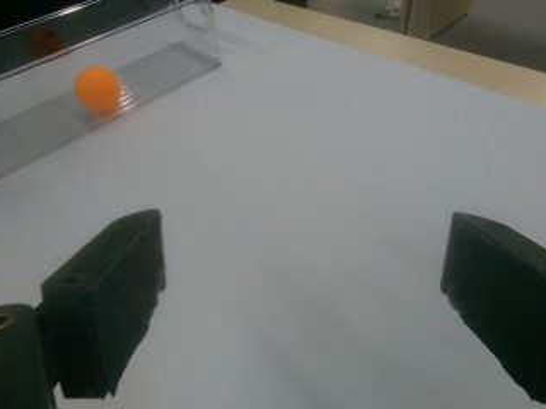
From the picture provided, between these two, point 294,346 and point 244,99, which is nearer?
point 294,346

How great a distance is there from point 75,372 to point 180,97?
34.1 cm

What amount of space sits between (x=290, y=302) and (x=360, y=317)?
3.8 centimetres

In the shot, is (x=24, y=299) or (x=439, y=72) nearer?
(x=24, y=299)

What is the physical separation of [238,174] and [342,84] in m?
0.150

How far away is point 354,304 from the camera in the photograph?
0.202 metres

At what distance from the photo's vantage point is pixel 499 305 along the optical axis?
8.0cm

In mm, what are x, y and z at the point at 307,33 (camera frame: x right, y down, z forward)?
(46, -224, 483)

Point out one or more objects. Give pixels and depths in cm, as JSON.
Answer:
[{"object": "ball", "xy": [96, 87], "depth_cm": 32.6}]

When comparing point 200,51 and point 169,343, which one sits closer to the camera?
point 169,343

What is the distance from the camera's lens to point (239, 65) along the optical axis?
402 millimetres

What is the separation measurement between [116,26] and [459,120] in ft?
1.180

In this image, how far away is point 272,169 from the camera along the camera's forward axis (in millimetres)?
283

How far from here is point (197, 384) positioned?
18.1 cm

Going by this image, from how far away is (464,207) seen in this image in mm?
240

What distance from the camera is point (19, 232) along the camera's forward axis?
0.860ft

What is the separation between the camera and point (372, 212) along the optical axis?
0.244 meters

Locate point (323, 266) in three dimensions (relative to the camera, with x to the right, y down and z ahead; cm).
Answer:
(3.0, 3.7, 22.0)
